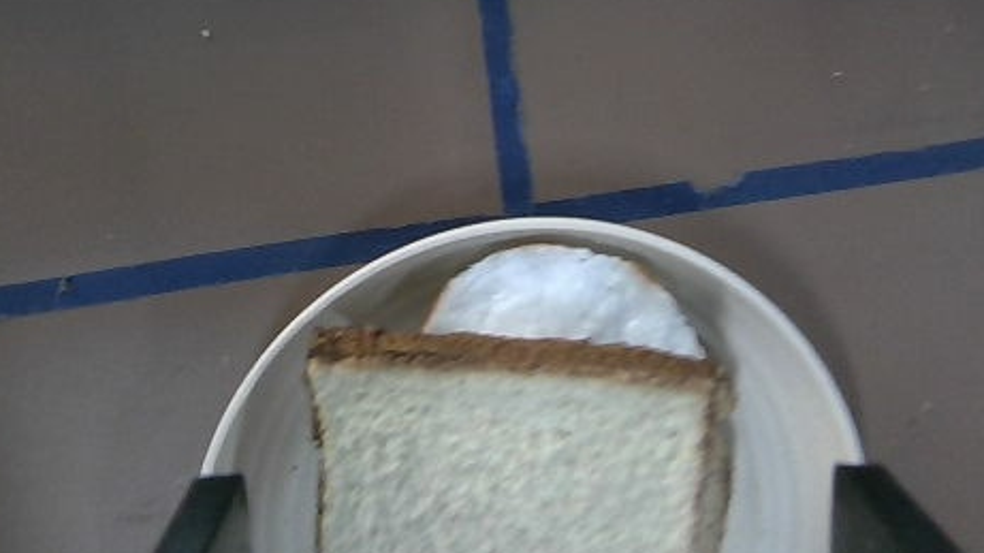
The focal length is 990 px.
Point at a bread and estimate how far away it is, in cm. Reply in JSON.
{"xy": [528, 490], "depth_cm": 26.9}
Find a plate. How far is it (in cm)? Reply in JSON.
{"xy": [792, 425], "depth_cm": 29.9}
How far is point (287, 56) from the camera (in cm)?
29.7
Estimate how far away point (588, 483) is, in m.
0.267
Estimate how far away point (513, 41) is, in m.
0.301
